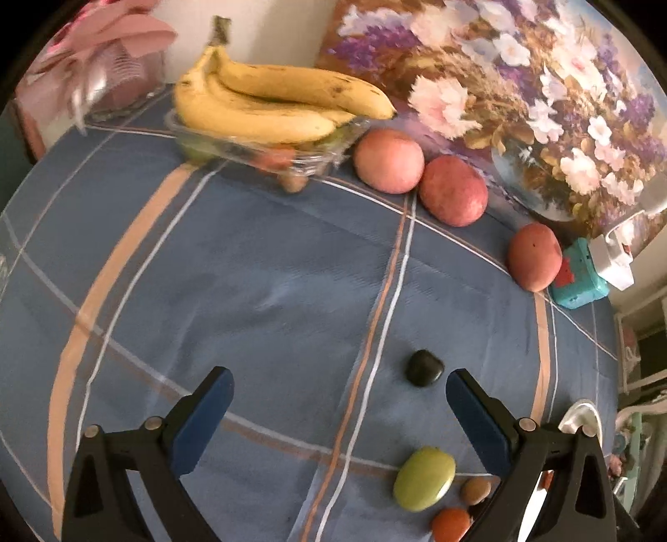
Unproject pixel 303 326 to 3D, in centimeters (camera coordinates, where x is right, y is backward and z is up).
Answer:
(-2.3, -17.8, -2.4)

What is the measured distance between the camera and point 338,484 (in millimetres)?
139

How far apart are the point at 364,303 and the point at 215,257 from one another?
120 millimetres

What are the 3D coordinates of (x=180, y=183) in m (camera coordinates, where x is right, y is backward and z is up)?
(-0.151, -0.199, 0.105)

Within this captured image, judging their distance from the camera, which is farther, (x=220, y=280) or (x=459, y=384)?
(x=220, y=280)

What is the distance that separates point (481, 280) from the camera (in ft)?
0.771

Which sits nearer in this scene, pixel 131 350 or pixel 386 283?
pixel 131 350

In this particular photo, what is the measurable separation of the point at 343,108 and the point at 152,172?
0.663ft

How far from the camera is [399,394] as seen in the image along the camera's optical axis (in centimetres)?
17.4

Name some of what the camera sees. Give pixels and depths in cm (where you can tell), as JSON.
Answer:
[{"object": "dark plum", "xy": [423, 367], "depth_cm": 17.1}, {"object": "clear plastic tray", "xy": [249, 150]}]

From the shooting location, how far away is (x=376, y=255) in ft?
0.702

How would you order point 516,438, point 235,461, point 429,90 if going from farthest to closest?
point 429,90 → point 235,461 → point 516,438

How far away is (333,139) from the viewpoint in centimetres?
18.9

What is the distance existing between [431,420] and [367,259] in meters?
0.140

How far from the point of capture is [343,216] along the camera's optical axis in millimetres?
223

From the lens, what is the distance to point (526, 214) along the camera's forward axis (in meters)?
0.267

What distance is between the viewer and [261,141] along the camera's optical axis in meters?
0.174

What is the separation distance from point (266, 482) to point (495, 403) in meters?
0.145
